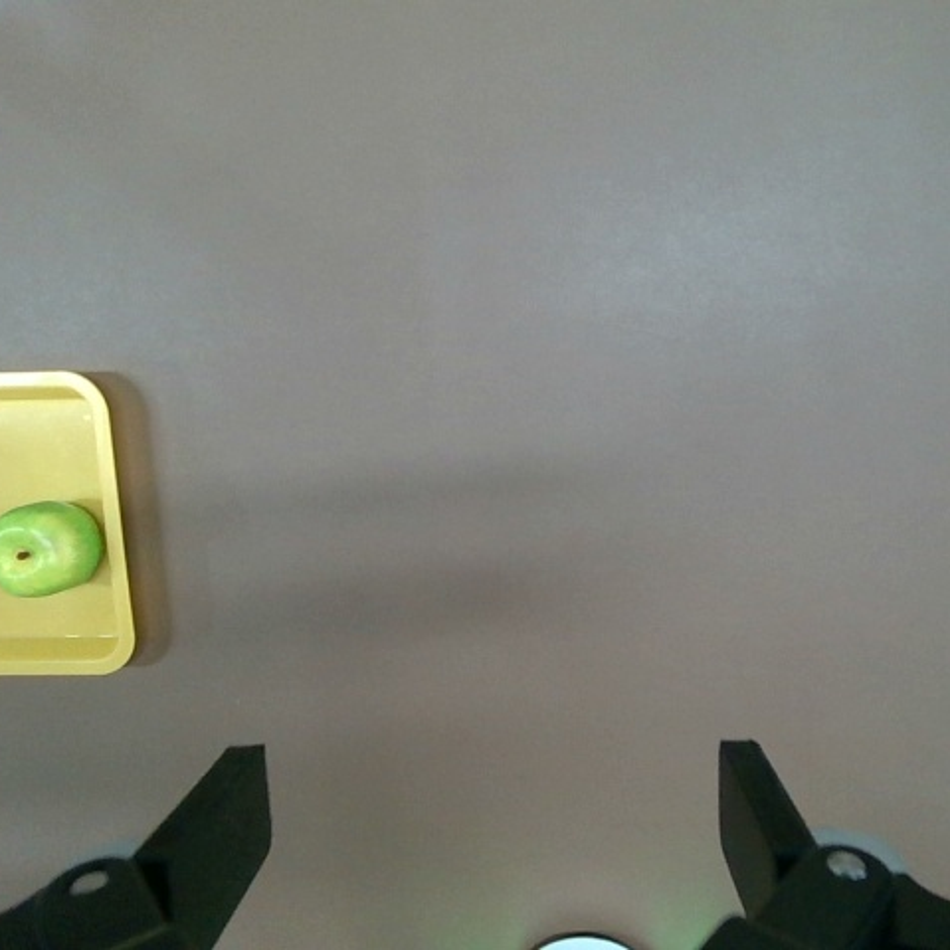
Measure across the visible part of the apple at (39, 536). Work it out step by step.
Actual size ≈ 7.5 cm
Opposite edges: (29, 505), (57, 592)
Size in pixels = √((57 - 29)² + (592 - 505)²) = 91 px
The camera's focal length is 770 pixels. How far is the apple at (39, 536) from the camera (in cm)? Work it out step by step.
Depth = focal length × actual size / size in pixels = 770 × 7.5 / 91 = 63.5 cm
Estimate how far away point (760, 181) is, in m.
0.60
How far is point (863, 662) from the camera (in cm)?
65.6
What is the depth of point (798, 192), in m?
0.60
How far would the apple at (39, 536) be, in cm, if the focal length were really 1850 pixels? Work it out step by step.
Depth = focal length × actual size / size in pixels = 1850 × 7.5 / 91 = 152.5 cm
